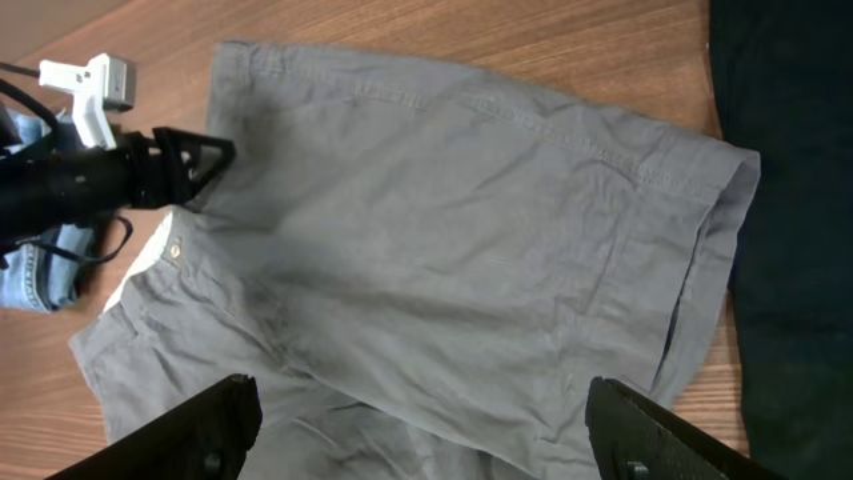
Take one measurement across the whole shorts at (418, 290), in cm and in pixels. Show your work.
Actual size ≈ 53.4 cm
Edges: (164, 219), (698, 370)
Apparent size = √((698 − 164)² + (370 − 219)²) = 555 px
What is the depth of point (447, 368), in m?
0.356
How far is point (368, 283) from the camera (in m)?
0.393
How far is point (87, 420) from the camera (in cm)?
50.6
